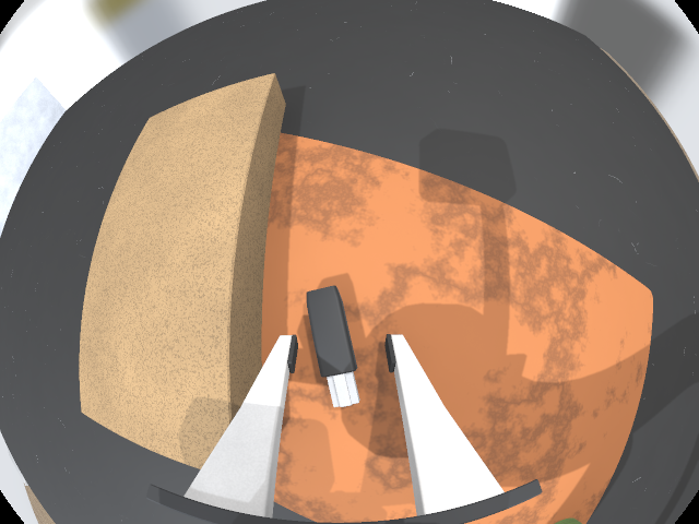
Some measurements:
The box at <182, 274> lies at roughly 10.5 cm from the camera.
The depth of the plug at <333, 344> is 10.9 cm.
The extra depth of the spot at <490, 94> over the spot at <210, 264> is 7.4 cm.
The spot at <69, 170> appears at a camera distance of 24.0 cm.
Looking through the camera, the spot at <376, 137> is about 16.6 cm away.
The front-to-back separation from the spot at <237, 341> back to the spot at <492, 128> is 6.3 cm.
The distance from the camera to the spot at <306, 241> is 14.2 cm.
The actual distance between the spot at <492, 128> and the box at <182, 274> is close to 22.7 cm.
